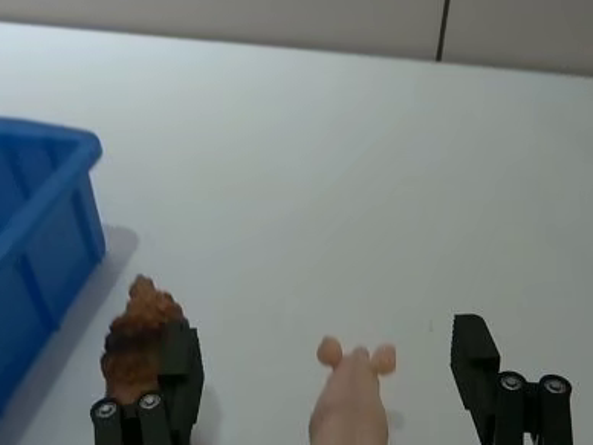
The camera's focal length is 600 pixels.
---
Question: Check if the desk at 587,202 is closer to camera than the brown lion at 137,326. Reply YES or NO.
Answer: NO

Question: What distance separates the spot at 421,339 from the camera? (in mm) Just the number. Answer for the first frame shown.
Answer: 299

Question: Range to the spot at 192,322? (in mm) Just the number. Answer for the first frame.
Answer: 310

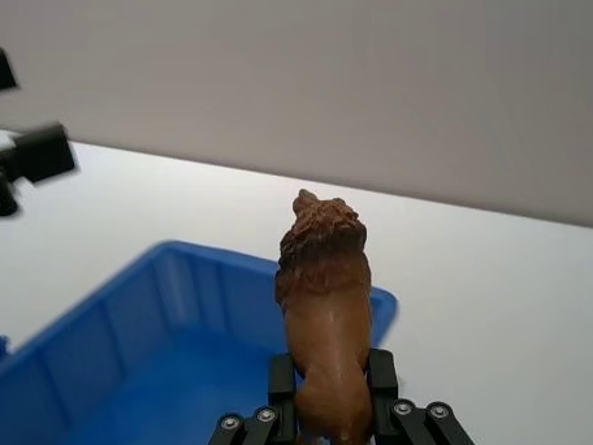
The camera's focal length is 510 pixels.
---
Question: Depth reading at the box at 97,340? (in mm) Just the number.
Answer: 320

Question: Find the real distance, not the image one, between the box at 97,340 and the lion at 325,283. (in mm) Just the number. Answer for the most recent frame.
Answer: 217

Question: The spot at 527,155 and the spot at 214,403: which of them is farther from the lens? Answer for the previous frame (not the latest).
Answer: spot at 527,155

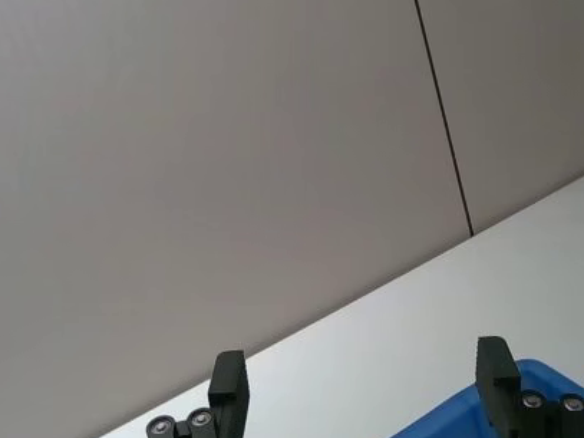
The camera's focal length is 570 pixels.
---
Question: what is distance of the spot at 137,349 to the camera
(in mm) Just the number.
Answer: 518

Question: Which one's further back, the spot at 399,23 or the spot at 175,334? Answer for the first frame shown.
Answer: spot at 399,23

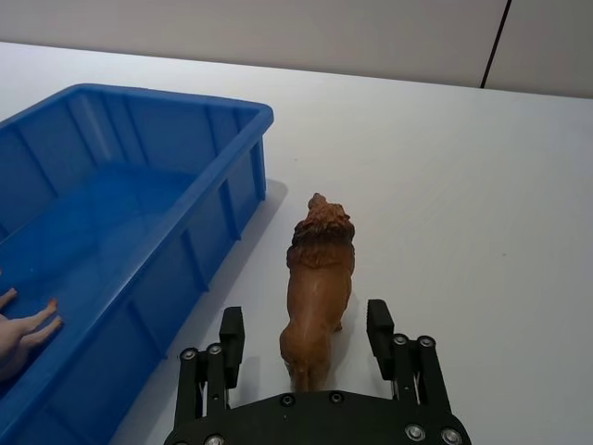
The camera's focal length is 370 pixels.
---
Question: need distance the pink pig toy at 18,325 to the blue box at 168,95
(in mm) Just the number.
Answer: 183

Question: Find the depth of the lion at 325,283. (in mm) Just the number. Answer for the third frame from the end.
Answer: 157

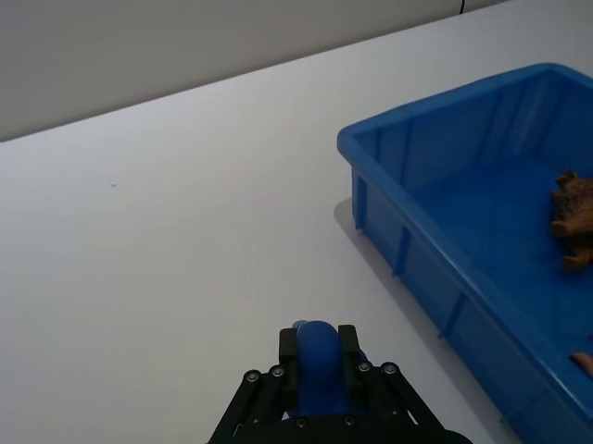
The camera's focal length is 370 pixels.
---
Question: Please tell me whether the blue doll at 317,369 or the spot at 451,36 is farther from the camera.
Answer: spot at 451,36

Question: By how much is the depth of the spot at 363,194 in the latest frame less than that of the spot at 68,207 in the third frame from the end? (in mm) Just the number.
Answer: 237

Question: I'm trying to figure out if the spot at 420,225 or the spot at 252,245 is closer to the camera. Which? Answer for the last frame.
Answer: spot at 420,225

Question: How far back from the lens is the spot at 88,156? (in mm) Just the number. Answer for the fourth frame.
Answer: 315

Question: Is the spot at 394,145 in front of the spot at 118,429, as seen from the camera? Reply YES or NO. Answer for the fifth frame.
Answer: NO

